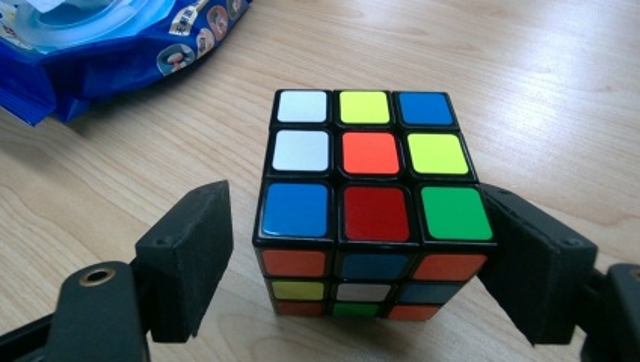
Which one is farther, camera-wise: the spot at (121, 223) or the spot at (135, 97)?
spot at (135, 97)
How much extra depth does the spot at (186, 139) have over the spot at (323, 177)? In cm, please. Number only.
9.5
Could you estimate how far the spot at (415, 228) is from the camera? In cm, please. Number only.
6.8
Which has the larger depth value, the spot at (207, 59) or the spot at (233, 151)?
spot at (207, 59)
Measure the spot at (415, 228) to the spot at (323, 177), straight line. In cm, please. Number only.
2.3
